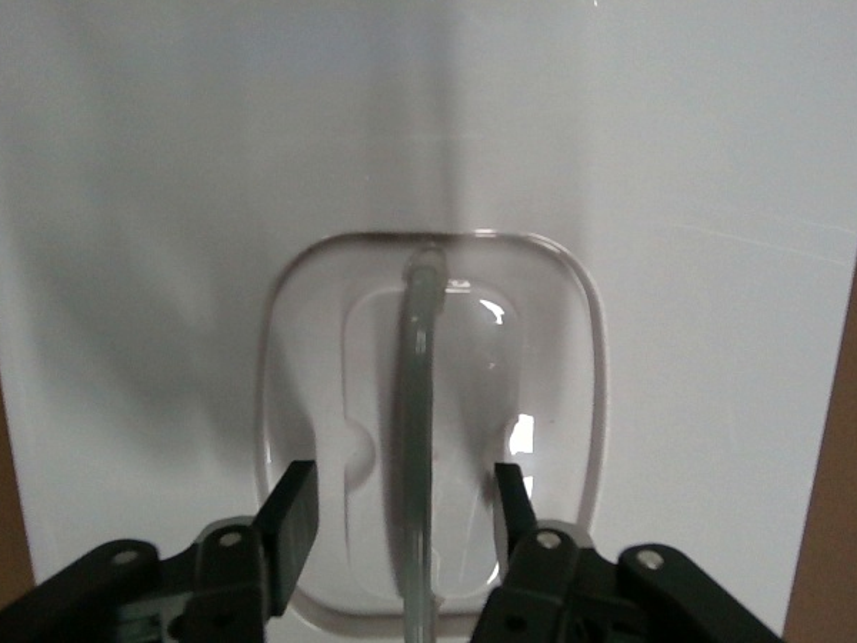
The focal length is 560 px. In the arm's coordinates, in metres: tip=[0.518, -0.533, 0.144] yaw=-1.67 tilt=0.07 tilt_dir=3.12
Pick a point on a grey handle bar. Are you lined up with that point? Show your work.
Grey handle bar: pixel (420, 387)
Spot straight below the gripper: (407, 496)
Error right in the picture ≈ 0.004 m
Error up in the picture ≈ 0.036 m
Picture right, in the arm's axes = (cos(yaw), sin(yaw)) = (cos(-1.67), sin(-1.67)) = (-0.099, -0.995)
Picture up, in the arm's axes = (-sin(yaw), cos(yaw)) = (0.995, -0.099)
Move = error right · picture right + error up · picture up = 0.004 · (-0.099, -0.995) + 0.036 · (0.995, -0.099) = (0.035, -0.008) m
New position = tip + move = (0.518, -0.533) + (0.035, -0.008) = (0.553, -0.541) m
Length of the move = √(0.035² + (-0.008)²) = 0.036 m
Lined up (within 0.02 m)? 0.036 ≥ 0.02, so no
